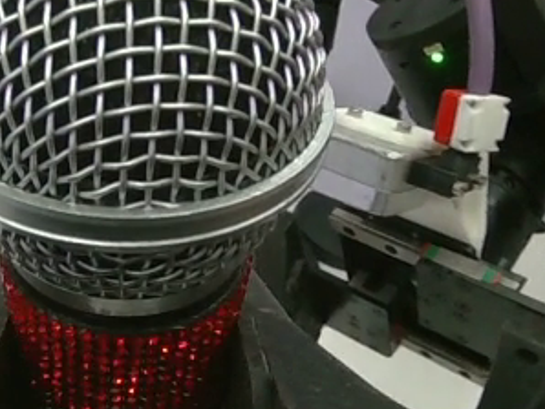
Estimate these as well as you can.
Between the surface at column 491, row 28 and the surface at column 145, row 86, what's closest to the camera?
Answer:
The surface at column 145, row 86
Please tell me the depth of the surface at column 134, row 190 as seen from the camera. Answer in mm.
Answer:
78 mm
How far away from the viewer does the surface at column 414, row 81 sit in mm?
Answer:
330 mm
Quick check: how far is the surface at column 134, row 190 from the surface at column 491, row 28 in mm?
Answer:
234 mm
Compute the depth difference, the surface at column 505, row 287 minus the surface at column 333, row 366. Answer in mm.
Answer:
188 mm
